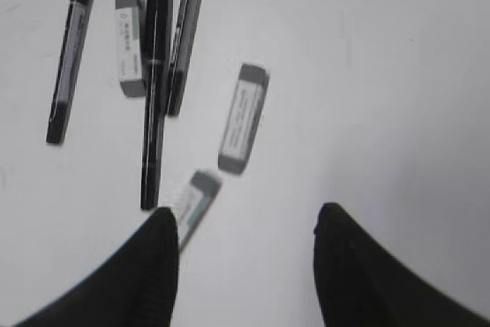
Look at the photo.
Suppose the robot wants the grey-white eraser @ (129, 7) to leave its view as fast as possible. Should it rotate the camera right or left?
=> right
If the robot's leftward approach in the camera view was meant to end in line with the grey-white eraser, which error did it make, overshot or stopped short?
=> stopped short
